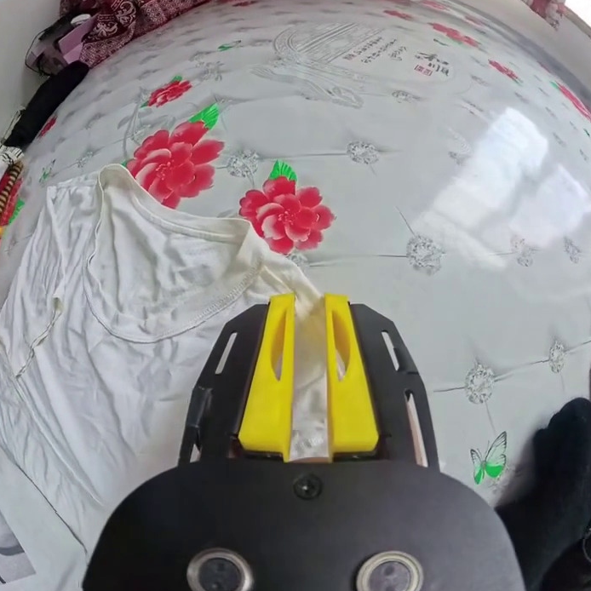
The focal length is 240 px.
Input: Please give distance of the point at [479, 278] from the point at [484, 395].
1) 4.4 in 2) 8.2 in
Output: 1
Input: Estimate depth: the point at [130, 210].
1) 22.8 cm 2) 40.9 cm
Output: 1
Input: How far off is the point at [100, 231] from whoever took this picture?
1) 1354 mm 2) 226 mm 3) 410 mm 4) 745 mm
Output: 2
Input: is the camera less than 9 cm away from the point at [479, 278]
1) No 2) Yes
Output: 1
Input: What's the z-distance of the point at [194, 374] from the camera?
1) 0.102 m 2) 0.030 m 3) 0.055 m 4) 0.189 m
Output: 4
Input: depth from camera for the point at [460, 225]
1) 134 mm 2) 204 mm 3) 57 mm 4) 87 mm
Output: 2
